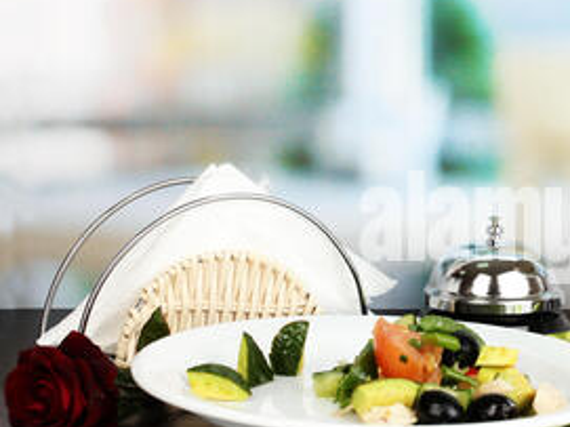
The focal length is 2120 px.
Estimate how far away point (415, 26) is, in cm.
140.1
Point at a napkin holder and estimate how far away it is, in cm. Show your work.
Pixel: (205, 299)
Edges: (53, 278), (352, 261)
Size in pixels = √((352 − 53)² + (278 − 261)²) = 299 px
Actual size ≈ 16.9 cm
Depth = focal length × actual size ÷ size in pixels = 2120 × 16.9 ÷ 299 = 119.8 cm
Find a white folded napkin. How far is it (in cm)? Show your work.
Pixel: (228, 236)
Edges: (38, 341), (367, 261)
Size in pixels = √((367 − 38)² + (341 − 261)²) = 339 px
Actual size ≈ 19.7 cm
Depth = focal length × actual size ÷ size in pixels = 2120 × 19.7 ÷ 339 = 123.2 cm
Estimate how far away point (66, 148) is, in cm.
140.1
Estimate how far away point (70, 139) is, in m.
1.401
